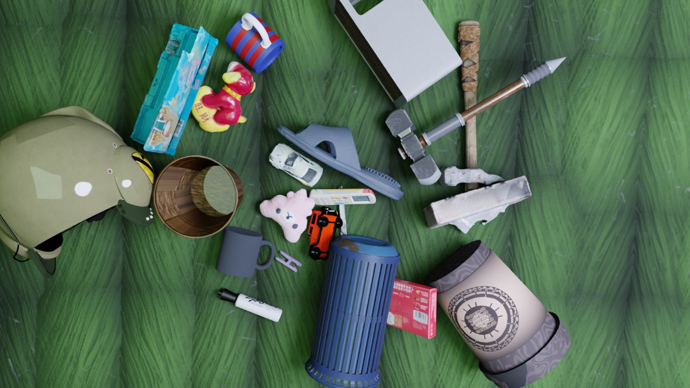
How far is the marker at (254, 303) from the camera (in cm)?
94.9
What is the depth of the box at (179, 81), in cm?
86.2
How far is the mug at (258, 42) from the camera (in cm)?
87.4
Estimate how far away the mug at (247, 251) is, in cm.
92.6
